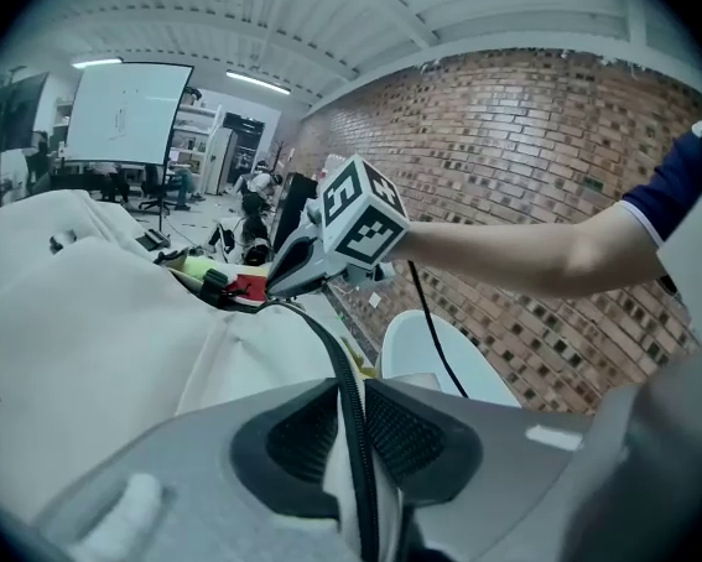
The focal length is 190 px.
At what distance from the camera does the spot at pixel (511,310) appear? 684 millimeters
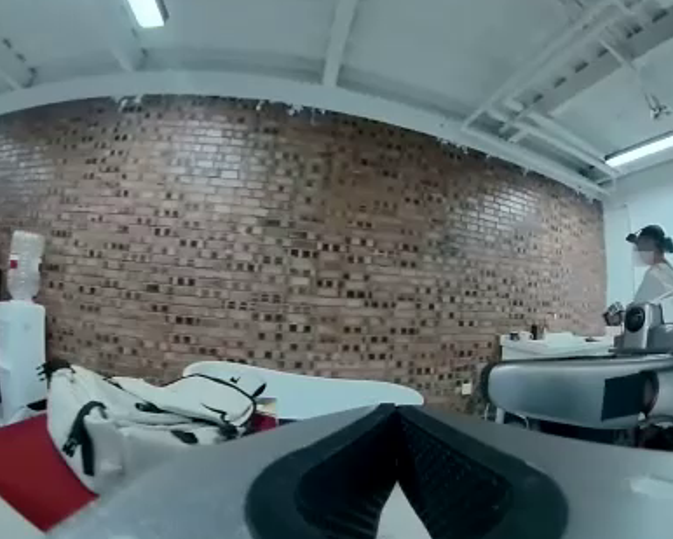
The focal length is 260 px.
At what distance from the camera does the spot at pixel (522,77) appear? 1411 millimeters
